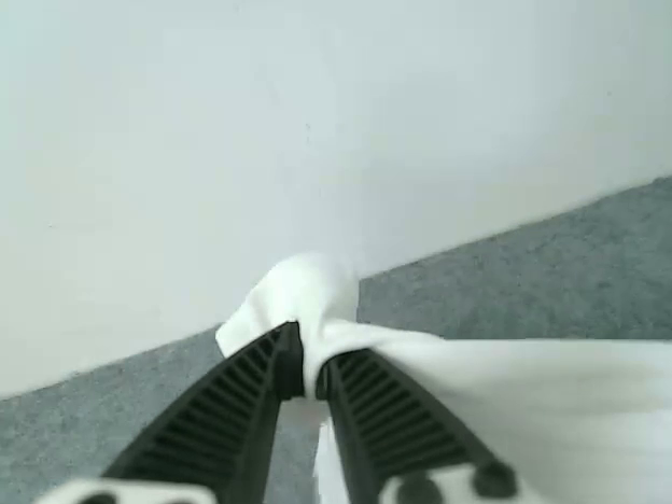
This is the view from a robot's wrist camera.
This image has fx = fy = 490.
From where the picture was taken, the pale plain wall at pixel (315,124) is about 38.6 centimetres away.
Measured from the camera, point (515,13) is 36.0 centimetres away.
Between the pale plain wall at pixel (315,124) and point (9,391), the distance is 44.2 centimetres.
